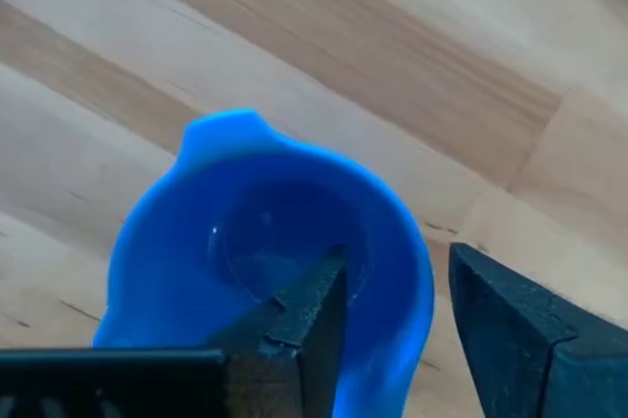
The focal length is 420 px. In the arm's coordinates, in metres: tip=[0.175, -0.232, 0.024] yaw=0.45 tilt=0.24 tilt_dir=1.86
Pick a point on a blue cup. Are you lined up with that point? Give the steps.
Blue cup: at (261, 199)
Spot straight below the gripper: (403, 260)
Gap right in the picture ~ -0.042 m
Gap up in the picture ~ 0.012 m
Picture right, in the arm's axes = (cos(yaw), sin(yaw)) = (cos(0.45), sin(0.45)) = (0.900, 0.435)
Picture up, in the arm's axes = (-sin(yaw), cos(yaw)) = (-0.435, 0.900)
Move = gap right * picture right + gap up * picture up = -0.042 * (0.900, 0.435) + 0.012 * (-0.435, 0.900) = (-0.043, -0.007) m
Target = tip + move = (0.175, -0.232) + (-0.043, -0.007) = (0.132, -0.239) m
Distance to move = sqrt((-0.043)**2 + (-0.007)**2) = 0.044 m
Lined up (within 0.02 m)? 0.044 >= 0.02, so no
